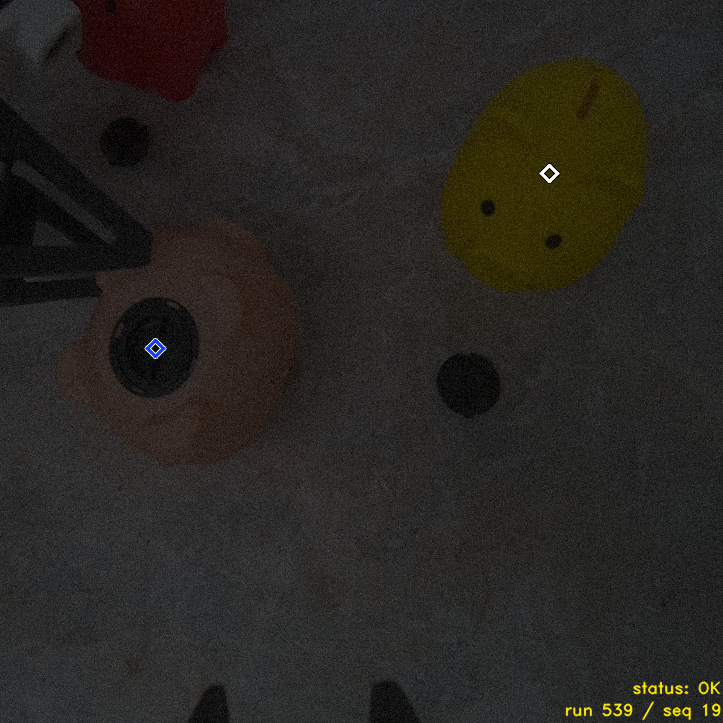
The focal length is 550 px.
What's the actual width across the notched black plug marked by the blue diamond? 43 mm
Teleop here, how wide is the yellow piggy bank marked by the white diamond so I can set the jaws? 90 mm
